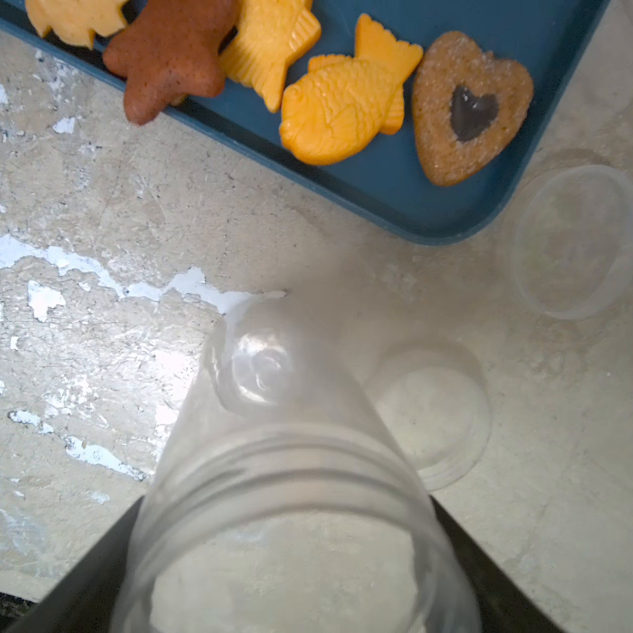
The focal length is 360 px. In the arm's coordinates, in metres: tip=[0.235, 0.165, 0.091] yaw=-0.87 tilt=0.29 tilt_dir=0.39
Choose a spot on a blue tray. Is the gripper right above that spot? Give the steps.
Blue tray: at (534, 31)
Where the gripper would land: (271, 390)
Gap right in the picture ≈ 0.109 m
Gap up in the picture ≈ 0.149 m
Picture right, in the arm's axes = (cos(yaw), sin(yaw)) = (cos(-0.87), sin(-0.87)) = (0.645, -0.764)
Picture up, in the arm's axes = (-sin(yaw), cos(yaw)) = (0.764, 0.645)
Move = gap right × picture right + gap up × picture up = 0.109 × (0.645, -0.764) + 0.149 × (0.764, 0.645) = (0.184, 0.013) m
Target = tip + move = (0.235, 0.165) + (0.184, 0.013) = (0.419, 0.178) m
Length of the move = √(0.184² + 0.013²) = 0.184 m
Lined up (within 0.02 m)? 0.184 ≥ 0.02, so no
